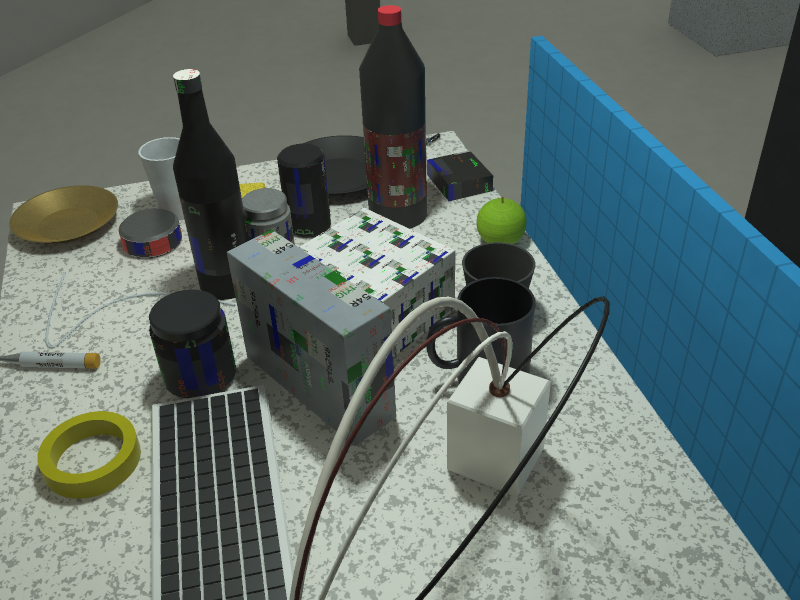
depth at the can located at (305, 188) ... 1199 mm.
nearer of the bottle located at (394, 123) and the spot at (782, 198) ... The bottle located at (394, 123).
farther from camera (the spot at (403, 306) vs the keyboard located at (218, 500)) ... The spot at (403, 306).
